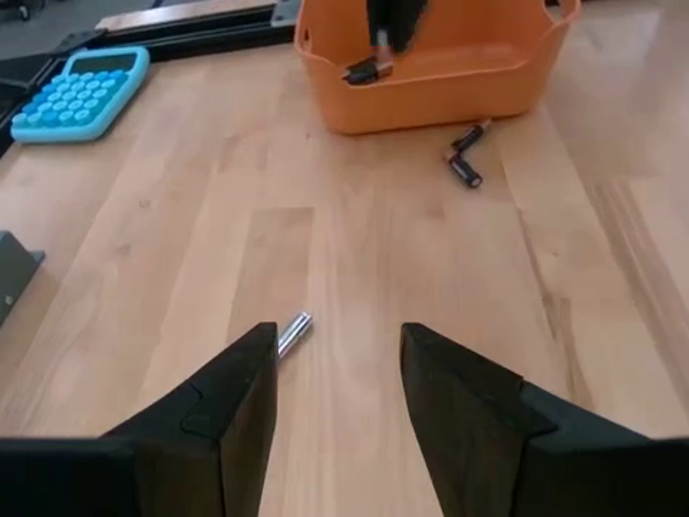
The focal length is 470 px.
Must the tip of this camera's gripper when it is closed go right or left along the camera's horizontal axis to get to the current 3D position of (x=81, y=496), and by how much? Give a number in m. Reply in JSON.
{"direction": "left", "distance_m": 0.021}

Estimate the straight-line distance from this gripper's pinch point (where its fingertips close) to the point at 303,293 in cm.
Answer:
18.9

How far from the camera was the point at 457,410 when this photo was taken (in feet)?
0.27

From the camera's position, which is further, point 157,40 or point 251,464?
point 157,40

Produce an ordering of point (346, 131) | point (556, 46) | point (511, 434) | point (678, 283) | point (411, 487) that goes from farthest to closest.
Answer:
point (346, 131)
point (556, 46)
point (678, 283)
point (411, 487)
point (511, 434)

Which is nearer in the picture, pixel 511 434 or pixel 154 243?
pixel 511 434

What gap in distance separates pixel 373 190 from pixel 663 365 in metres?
0.20

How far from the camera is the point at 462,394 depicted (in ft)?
0.26

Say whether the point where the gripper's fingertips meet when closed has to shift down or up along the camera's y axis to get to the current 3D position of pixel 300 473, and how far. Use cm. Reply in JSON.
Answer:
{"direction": "down", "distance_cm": 8.5}

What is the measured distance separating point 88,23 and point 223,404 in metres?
3.92

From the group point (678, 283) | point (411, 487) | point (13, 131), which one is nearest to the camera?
point (411, 487)

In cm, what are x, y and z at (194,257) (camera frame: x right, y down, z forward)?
(-10.9, -0.1, 33.0)

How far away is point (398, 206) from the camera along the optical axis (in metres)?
0.34

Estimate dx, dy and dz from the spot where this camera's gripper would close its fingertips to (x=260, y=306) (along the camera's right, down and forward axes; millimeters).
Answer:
(-55, 10, 184)

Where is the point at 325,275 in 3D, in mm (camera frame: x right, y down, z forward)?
(-13, 11, 305)

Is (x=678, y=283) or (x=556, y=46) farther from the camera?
(x=556, y=46)

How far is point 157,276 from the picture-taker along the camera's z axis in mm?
322

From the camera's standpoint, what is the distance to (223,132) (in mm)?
433

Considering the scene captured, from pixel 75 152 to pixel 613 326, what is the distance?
0.47m

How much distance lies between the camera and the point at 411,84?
0.35 metres

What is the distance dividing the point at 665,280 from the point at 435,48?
0.29 metres

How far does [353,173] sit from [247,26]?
298mm

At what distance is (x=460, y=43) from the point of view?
443mm

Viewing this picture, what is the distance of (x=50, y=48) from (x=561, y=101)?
3.57 m

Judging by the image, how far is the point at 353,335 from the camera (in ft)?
0.90

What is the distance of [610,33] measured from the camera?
455 mm

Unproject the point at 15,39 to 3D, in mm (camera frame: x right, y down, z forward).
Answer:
(-2373, -1581, 3146)
